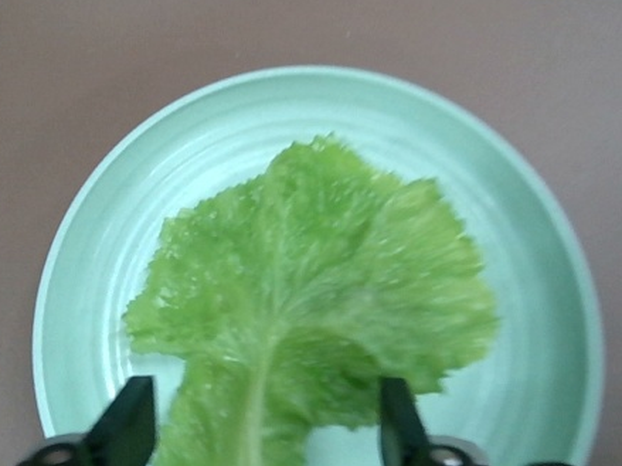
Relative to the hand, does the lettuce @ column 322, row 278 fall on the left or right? right
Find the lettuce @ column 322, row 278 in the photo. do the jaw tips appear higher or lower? lower
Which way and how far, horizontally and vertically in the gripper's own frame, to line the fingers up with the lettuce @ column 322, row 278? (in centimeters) right by 1.8, up by 3.6
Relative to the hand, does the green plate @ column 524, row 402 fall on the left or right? right
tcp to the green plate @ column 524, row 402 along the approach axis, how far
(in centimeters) 3.3
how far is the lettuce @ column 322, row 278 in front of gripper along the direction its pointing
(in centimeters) 3.5
